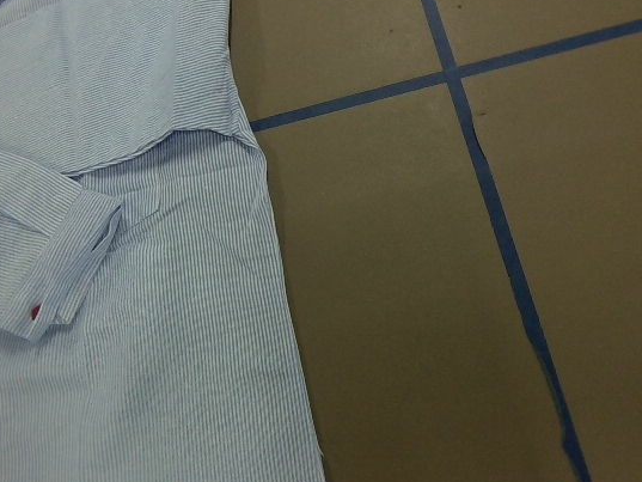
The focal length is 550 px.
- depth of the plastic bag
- No plastic bag in view.
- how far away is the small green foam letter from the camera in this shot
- Small green foam letter not found.
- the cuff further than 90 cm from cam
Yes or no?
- No.
